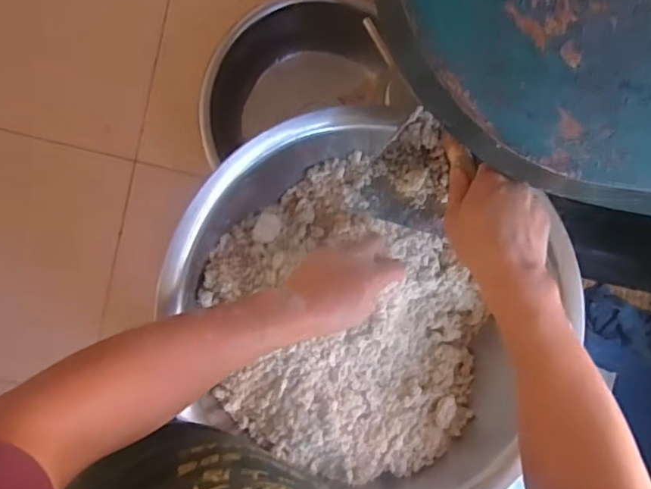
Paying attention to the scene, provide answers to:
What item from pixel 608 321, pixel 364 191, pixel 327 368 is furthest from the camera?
pixel 608 321

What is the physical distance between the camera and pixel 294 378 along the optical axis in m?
0.62

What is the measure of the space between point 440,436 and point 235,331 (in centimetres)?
33.1

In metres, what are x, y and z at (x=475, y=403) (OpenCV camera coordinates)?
(0.191, 0.202, 0.695)

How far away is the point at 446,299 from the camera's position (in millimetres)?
704

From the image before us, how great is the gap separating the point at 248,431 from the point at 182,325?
23.8cm

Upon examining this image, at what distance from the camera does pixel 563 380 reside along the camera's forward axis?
1.307 ft

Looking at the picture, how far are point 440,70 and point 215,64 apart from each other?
1.04 m

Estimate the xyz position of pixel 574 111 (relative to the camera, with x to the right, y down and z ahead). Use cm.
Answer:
(13.3, -7.1, 29.8)

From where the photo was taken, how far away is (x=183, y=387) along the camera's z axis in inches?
17.15

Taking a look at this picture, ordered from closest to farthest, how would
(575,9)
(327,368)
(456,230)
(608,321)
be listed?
(575,9), (456,230), (327,368), (608,321)

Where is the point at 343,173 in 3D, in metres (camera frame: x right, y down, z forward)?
(0.022, -0.085, 0.674)

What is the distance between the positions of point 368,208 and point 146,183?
0.98 meters

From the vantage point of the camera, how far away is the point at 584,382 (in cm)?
39.0

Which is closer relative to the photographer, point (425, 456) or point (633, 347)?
point (425, 456)

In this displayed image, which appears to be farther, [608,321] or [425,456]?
[608,321]

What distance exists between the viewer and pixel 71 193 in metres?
1.47

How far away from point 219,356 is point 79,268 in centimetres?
119.5

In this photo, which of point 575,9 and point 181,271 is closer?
point 575,9

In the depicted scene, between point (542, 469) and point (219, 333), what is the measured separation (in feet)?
0.89

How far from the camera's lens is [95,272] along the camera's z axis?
4.991 ft

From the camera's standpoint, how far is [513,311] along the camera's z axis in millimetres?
432

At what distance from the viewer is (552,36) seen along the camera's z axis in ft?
0.97
